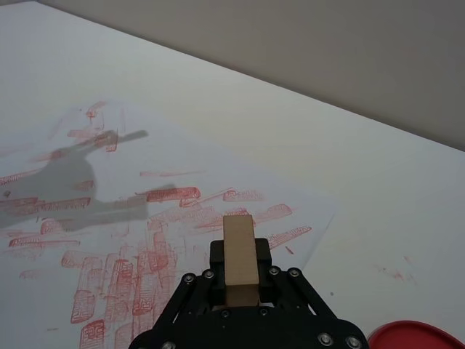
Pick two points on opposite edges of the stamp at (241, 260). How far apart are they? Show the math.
True size: about 1.7 cm
Edge pixels: (224, 261), (256, 260)
Size in pixels = sqrt((256 - 224)^2 + (261 - 260)^2) = 32 px
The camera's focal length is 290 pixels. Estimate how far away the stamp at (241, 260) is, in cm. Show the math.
Depth = focal length * true size / size in pixels = 290 * 1.7 / 32 = 15.4 cm
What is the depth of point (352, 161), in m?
0.265
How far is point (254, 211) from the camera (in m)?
0.218
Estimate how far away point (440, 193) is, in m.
0.239
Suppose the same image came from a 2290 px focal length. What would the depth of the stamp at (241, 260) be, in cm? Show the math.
Depth = focal length * true size / size in pixels = 2290 * 1.7 / 32 = 121.7 cm
